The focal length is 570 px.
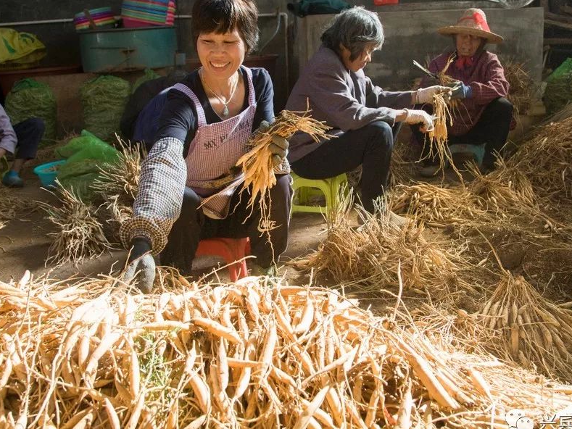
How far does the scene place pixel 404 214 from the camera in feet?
12.9

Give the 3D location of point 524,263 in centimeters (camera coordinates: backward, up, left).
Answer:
(-302, -26, -125)

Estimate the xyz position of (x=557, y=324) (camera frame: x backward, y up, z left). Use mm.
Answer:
(-2268, -434, -1073)

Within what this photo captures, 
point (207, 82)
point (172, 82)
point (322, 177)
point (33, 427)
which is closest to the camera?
point (33, 427)

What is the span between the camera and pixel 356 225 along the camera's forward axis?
3400 millimetres

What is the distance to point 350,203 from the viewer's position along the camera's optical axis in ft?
11.1

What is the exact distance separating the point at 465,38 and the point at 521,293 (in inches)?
105

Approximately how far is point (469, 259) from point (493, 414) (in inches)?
81.9

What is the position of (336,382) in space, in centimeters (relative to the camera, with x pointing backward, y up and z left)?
(-118, -35, -10)

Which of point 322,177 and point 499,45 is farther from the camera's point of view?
point 499,45

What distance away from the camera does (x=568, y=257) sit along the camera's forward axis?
2974 millimetres

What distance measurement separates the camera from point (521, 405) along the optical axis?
1251mm

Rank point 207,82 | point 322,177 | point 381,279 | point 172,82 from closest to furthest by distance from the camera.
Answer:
point 207,82, point 381,279, point 322,177, point 172,82

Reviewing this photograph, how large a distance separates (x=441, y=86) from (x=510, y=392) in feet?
9.30

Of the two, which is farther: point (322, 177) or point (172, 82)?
point (172, 82)

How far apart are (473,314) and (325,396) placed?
4.45 ft

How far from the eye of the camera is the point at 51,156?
5.81 m

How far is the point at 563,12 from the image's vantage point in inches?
300

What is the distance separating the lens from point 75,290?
1.47 metres

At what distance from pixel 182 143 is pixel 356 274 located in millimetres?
1330

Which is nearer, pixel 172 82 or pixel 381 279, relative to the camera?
pixel 381 279

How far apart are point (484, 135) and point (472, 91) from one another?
0.39 meters

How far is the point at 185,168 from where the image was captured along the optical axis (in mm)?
1990
